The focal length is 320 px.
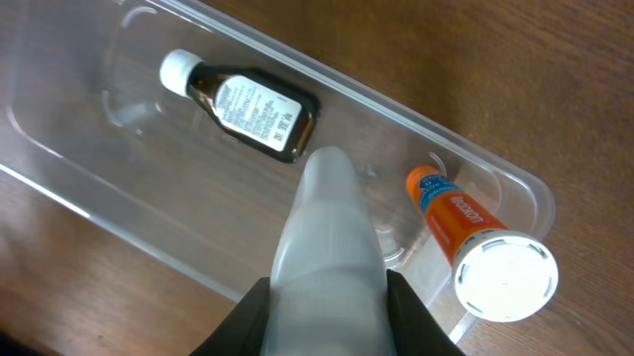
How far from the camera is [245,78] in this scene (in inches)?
8.56

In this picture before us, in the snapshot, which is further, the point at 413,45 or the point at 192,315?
the point at 192,315

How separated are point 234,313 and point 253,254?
0.223 metres

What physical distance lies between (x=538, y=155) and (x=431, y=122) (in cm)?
8.0

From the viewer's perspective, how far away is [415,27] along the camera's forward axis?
0.734 ft

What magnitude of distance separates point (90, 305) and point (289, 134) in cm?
29.3

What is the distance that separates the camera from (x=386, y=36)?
22.8 cm

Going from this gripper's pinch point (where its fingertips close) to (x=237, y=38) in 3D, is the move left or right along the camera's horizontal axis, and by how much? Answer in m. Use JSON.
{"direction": "left", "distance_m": 0.059}

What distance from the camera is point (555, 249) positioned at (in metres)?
0.243

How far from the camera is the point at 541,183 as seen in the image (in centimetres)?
23.4

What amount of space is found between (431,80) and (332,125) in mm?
78

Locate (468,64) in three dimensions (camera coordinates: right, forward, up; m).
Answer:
(0.108, 0.224, 0.079)

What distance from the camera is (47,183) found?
0.305 metres

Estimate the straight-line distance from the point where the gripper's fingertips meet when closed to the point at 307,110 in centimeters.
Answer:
14.8

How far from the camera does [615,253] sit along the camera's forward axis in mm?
237

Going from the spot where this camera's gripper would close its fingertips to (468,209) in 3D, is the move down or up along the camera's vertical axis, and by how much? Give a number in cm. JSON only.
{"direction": "up", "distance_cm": 2.0}

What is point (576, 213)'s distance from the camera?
0.770 ft

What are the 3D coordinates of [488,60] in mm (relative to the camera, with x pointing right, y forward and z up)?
(121, 221, 81)

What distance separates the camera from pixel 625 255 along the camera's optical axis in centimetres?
23.6

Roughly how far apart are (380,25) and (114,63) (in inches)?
8.59

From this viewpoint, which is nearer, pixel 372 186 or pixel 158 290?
pixel 372 186

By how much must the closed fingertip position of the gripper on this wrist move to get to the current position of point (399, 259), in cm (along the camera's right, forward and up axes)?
(7.1, 17.0, -3.4)

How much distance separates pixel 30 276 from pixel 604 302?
533 mm

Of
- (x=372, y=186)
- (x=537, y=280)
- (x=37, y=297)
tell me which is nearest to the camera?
(x=537, y=280)

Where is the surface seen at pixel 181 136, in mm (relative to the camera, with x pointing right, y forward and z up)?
(-112, 272, 34)

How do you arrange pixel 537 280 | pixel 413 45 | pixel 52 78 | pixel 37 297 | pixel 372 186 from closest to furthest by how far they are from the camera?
pixel 537 280, pixel 413 45, pixel 372 186, pixel 52 78, pixel 37 297

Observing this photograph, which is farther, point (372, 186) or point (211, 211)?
point (211, 211)
